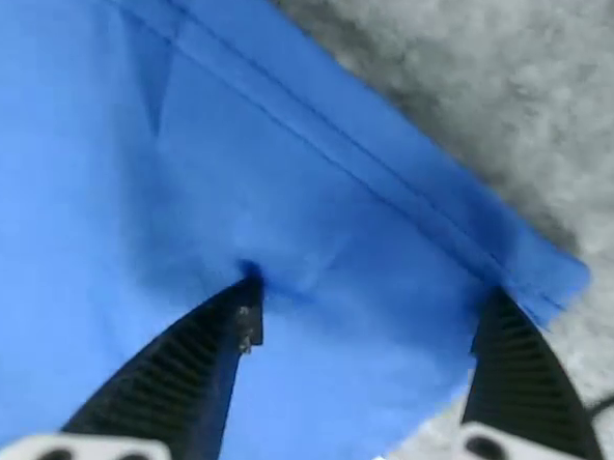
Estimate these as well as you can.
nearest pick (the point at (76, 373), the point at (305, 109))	point at (305, 109)
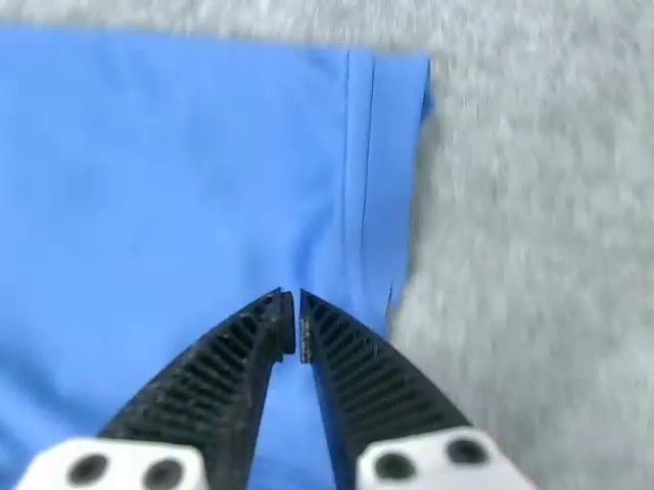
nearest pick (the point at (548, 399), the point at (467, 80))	point at (467, 80)
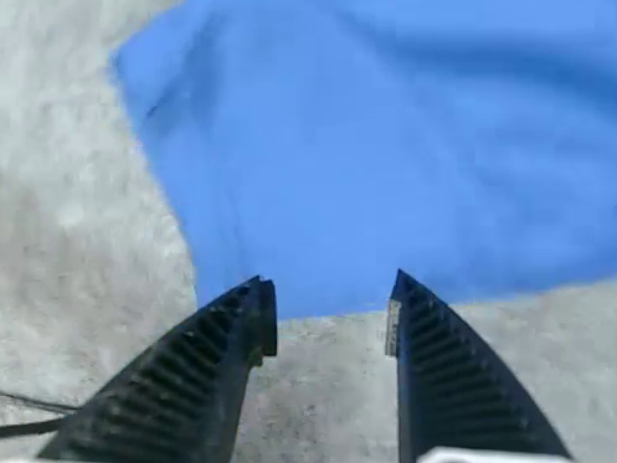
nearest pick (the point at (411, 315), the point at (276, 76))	point at (411, 315)
